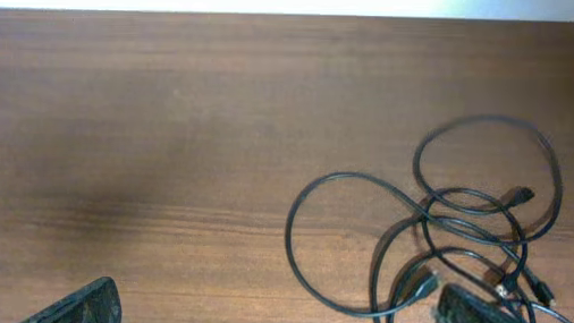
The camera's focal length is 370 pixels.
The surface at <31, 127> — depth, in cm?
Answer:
50.9 cm.
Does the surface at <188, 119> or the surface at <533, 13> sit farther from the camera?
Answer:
The surface at <533, 13>.
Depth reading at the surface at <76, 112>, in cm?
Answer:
52.6 cm.
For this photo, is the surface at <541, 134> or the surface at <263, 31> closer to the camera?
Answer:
The surface at <541, 134>.
